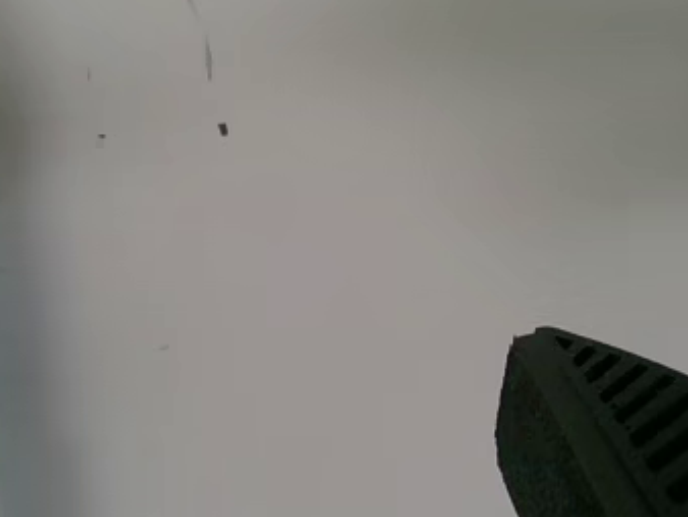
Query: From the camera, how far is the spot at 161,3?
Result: Around 387 mm.
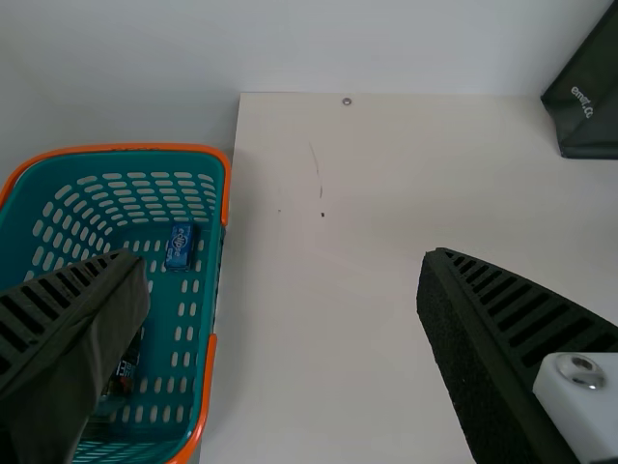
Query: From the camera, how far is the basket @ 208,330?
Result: Around 372 mm.
